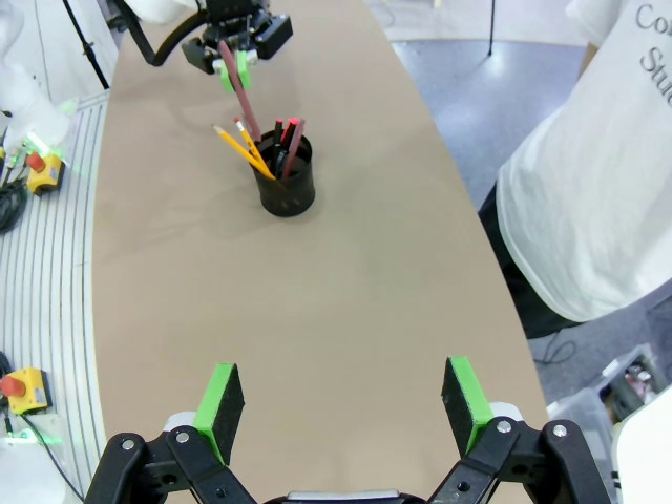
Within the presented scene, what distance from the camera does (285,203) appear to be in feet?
1.684

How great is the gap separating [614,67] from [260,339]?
0.578m

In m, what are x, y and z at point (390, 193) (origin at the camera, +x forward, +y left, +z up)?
(0.565, -0.080, 0.100)

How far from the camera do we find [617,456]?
41.2 centimetres

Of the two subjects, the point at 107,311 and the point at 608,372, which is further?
the point at 608,372

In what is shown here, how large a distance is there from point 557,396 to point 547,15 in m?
2.932

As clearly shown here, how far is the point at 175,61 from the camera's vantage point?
685 mm

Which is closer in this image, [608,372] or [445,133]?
[608,372]

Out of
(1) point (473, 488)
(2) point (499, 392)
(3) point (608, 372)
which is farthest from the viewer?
(3) point (608, 372)

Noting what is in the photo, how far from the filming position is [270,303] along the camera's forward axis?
1.640 feet

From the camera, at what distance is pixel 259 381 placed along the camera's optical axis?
462mm

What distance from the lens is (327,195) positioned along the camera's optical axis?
1.847ft

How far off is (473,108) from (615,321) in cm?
133.0

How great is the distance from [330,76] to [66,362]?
0.744 metres

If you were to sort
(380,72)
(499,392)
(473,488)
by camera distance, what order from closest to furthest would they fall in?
1. (473,488)
2. (499,392)
3. (380,72)

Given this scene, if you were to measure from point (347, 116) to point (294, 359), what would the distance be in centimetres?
40.9

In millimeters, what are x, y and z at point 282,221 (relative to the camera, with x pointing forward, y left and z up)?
(546, 77, 57)

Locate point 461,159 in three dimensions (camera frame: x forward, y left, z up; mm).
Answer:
(1752, -609, 494)

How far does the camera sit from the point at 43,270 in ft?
2.136

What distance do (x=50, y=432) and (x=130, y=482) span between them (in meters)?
0.711

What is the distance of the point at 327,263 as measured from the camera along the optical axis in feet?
1.716

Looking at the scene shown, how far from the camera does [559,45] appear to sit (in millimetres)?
2205

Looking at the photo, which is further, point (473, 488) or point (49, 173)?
point (49, 173)
